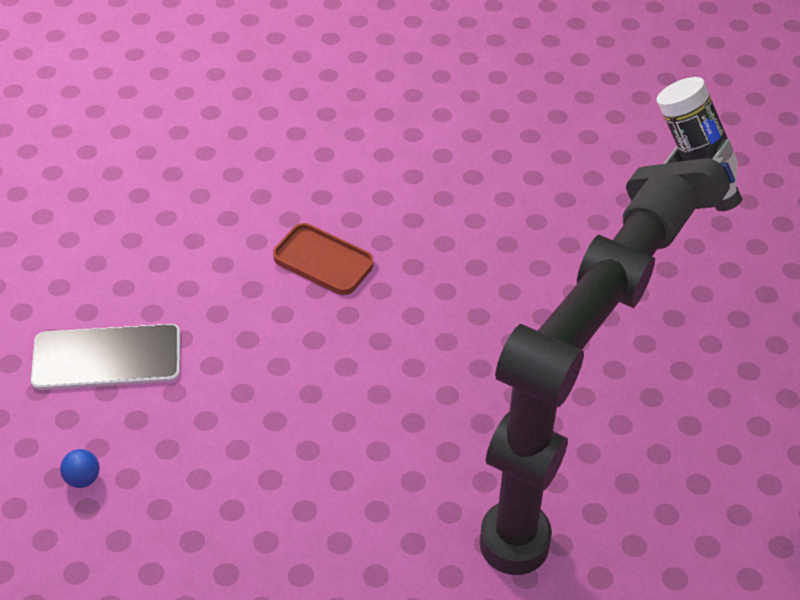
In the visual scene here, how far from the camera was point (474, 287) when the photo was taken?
5.535 ft

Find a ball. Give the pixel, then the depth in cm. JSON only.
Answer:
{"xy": [79, 468], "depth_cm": 148.0}

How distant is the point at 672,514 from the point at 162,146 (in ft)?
2.562

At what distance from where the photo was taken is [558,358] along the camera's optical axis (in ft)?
3.996

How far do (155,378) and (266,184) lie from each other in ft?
1.046

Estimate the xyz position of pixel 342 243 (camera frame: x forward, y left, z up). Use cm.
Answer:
(172.0, 6.7, 6.6)

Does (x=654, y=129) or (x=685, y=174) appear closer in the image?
(x=685, y=174)

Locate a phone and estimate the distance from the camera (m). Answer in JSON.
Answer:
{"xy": [106, 356], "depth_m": 1.608}

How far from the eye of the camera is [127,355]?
1609 millimetres

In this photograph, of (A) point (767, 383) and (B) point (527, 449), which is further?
(A) point (767, 383)

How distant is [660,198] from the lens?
1.435 meters

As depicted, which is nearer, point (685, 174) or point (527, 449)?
point (527, 449)

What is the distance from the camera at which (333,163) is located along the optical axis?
5.954ft

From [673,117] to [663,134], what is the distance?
14.32 inches

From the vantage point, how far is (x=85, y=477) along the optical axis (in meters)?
1.484

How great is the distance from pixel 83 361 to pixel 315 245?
0.996 feet

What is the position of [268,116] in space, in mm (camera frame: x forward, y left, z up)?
(1868, 167, 233)

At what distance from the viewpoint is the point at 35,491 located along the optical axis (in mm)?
1505

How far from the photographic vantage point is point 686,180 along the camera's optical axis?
1461 millimetres
